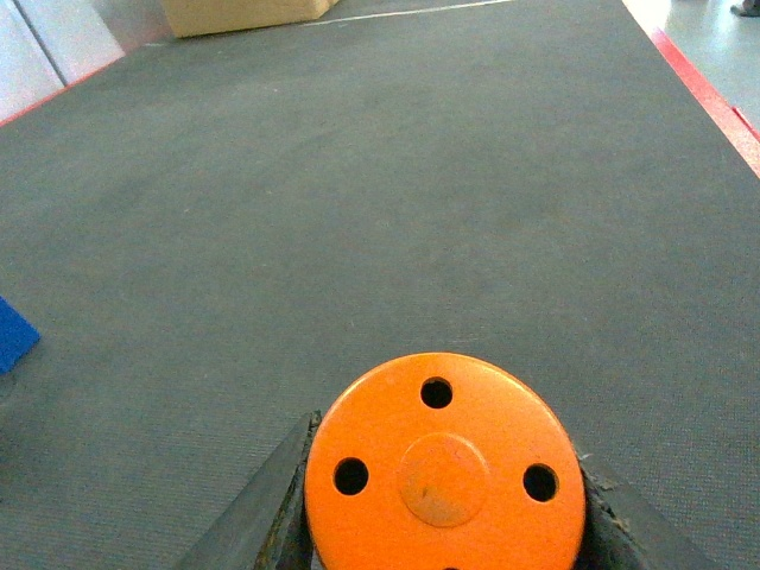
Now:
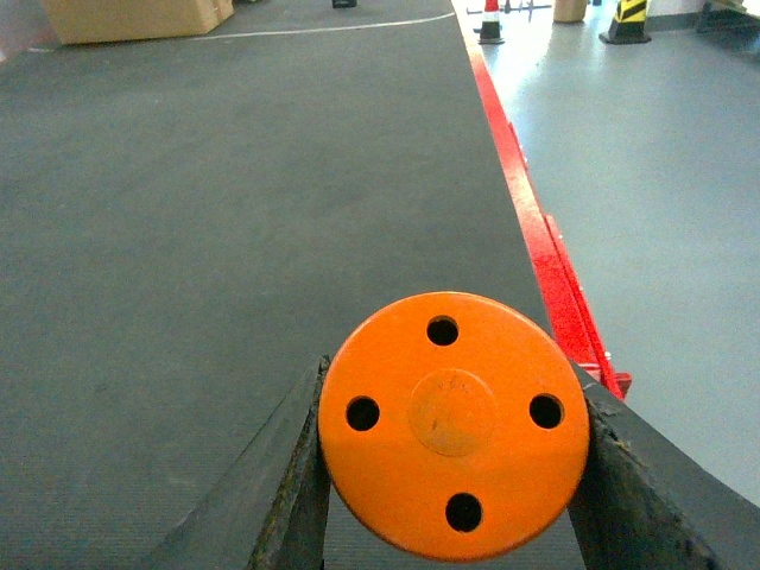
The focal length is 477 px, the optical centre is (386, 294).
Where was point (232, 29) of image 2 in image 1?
[344, 12]
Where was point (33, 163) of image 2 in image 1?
[154, 160]
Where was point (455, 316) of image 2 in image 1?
moved
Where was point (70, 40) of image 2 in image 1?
[184, 33]
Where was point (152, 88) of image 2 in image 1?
[269, 76]
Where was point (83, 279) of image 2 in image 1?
[217, 306]
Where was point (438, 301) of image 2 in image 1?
moved
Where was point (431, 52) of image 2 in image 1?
[589, 25]
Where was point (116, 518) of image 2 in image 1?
out of view
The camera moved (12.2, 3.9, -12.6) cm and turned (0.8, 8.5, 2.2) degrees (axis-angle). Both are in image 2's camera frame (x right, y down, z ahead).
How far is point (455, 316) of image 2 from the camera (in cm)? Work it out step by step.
In image 1: it moved, so can't triangulate
Estimated depth ≈ 8.2 cm
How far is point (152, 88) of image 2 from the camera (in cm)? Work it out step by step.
In image 1: (269, 76)
Lens distortion: small
Corrected for the turn = (269, 76) rotated by (-0.8, -8.5, -2.2) degrees = (183, 79)
Shift in x = 183 - 152 = 31 px
Pixels from centre = 183 - 386 = -203 px
Depth = (focal length * move right - pixels from centre * move ahead) / shift = (477 * 12.2 - (-203) * (-12.6)) / 31 = (5819.4 - 2557.8) / 31 = 3261.6 / 31 = 105.2 cm
